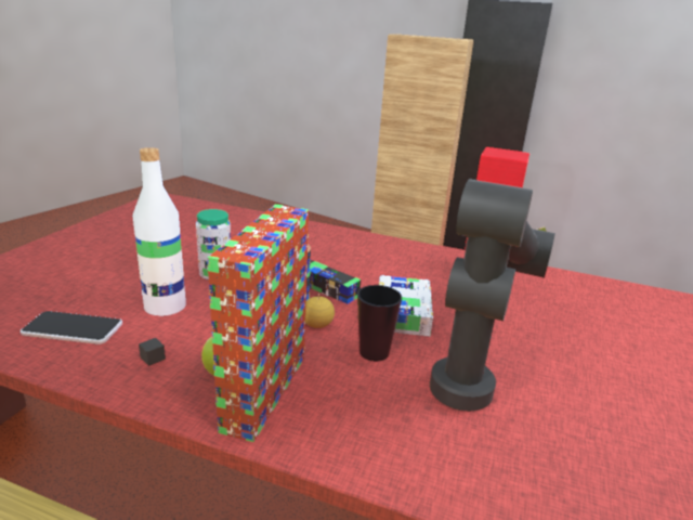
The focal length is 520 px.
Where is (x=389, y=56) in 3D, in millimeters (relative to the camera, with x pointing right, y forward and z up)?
(155, 1875, 735)

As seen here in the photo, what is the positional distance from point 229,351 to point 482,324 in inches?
13.73

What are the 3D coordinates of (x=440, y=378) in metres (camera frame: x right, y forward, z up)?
(0.142, 0.786, -0.180)

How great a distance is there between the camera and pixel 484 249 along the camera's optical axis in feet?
2.232

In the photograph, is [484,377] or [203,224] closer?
[484,377]

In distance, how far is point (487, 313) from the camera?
0.712 m

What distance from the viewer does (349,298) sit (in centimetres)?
103.9

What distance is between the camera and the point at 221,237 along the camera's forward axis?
3.470 feet

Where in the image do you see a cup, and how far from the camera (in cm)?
(377, 320), 82.9 cm

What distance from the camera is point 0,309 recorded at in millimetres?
951

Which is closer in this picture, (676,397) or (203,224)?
(676,397)

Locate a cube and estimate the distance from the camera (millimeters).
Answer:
[152, 351], 820 millimeters

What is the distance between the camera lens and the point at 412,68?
186.3 centimetres

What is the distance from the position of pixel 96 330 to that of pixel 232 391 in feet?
1.197

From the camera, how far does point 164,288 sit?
3.090ft

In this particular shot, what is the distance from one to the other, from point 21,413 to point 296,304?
179.3cm

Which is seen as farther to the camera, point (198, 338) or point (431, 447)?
point (198, 338)

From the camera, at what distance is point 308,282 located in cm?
100.6

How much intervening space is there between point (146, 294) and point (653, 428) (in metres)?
0.861

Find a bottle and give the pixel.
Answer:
(158, 242)

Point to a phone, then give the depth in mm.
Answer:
(72, 327), 897 mm
